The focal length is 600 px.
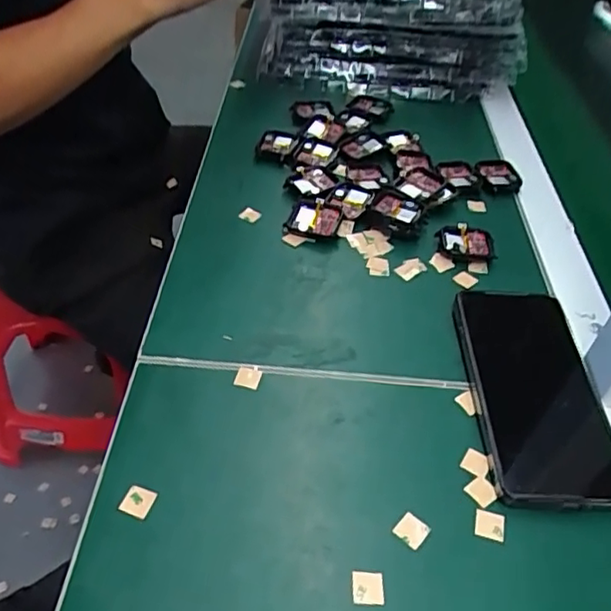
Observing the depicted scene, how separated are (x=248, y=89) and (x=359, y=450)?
0.530 m

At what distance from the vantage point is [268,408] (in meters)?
0.373

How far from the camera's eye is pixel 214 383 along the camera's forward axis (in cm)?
38.7

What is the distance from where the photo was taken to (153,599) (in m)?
0.289

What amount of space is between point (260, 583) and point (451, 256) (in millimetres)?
294

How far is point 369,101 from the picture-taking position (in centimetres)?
65.2

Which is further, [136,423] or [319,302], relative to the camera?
[319,302]

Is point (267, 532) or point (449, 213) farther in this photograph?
point (449, 213)

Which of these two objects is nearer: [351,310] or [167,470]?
[167,470]

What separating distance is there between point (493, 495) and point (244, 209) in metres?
0.302

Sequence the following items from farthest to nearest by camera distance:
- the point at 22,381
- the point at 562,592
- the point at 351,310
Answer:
the point at 22,381, the point at 351,310, the point at 562,592

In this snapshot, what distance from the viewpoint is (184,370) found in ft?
1.293

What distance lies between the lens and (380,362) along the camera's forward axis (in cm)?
40.5

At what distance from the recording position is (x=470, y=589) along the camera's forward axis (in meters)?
0.306

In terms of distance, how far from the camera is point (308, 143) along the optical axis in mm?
580

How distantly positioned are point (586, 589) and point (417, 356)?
16.4 centimetres

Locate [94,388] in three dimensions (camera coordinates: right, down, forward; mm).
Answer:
(-458, 180, 1297)

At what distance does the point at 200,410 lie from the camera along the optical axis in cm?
37.2

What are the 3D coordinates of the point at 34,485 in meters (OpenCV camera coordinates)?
(-0.488, 0.324, 1.074)

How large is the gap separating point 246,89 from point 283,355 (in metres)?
0.447

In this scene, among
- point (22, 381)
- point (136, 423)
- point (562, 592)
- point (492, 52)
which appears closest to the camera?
point (562, 592)

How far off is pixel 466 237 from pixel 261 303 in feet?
0.606

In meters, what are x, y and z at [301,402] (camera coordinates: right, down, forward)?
(-0.003, 0.061, 0.376)
